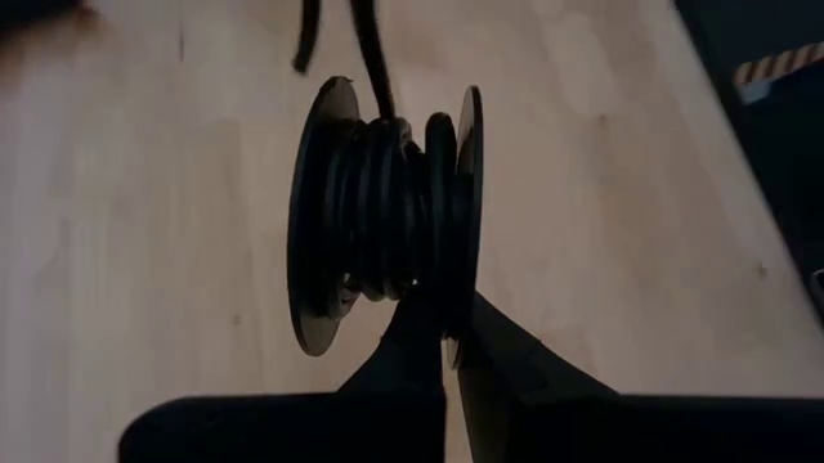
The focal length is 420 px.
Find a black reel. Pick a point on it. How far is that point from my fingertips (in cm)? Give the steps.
Where the fingertips would meet: pixel (453, 307), depth ~ 11.0 cm
Black reel: pixel (384, 206), depth ~ 9.4 cm
Forward = object depth - fingertip depth = 9.4 - 11.0 = -1.6 cm
Right of the fingertips ~ -1.7 cm
Down from the fingertips ~ -2.5 cm
Straight-line distance = sqrt(forward**2 + right**2 + down**2) = sqrt((-1.6)**2 + (-1.7)**2 + (-2.5)**2) = 3.4 cm
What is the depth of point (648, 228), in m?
0.299
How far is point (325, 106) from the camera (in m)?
0.102
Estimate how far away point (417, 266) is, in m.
0.094
